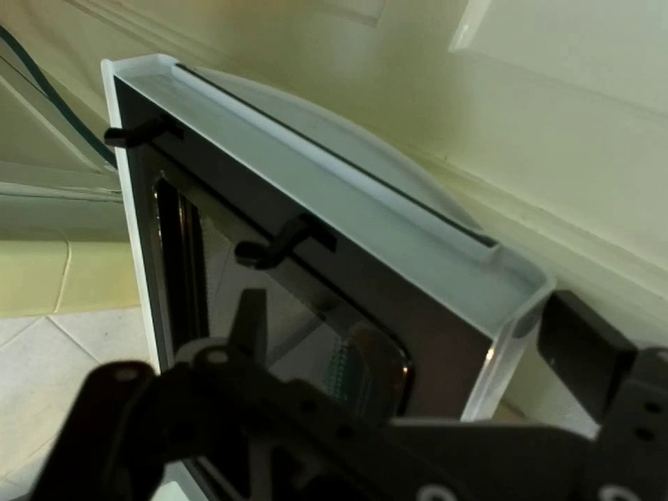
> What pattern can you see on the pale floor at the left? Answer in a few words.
Tiles with thin grout lines
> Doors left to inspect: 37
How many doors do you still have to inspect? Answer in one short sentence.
There are 37 doors left to inspect.
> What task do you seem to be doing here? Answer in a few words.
Handling a microwave door
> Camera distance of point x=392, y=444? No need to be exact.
Roughly 8 cm.
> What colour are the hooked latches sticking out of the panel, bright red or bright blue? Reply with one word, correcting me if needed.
Black
